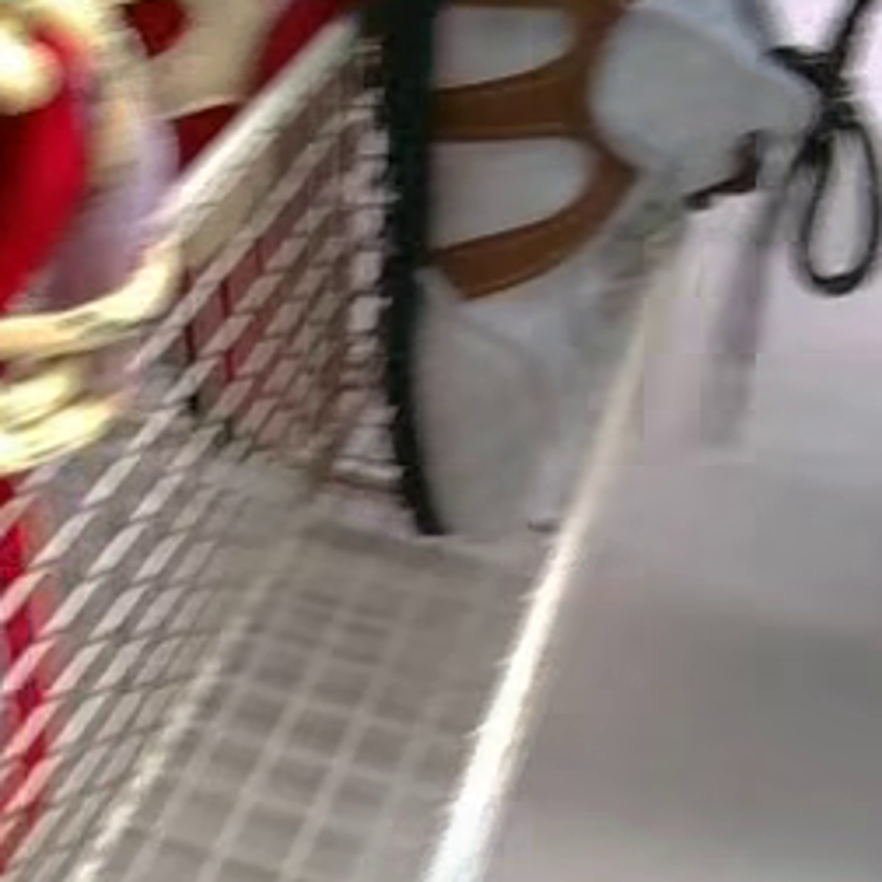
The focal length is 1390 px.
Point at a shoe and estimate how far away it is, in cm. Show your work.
Pixel: (582, 82)
Opposite edges: (387, 95), (807, 121)
Size in the image = √((807 − 387)² + (121 − 95)²) = 421 px
Real size ≈ 7.1 cm
Depth = focal length × real size ÷ size in the image = 1390 × 7.1 ÷ 421 = 23.4 cm
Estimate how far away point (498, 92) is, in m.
0.234
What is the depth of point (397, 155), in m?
0.246
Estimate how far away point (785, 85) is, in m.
0.229
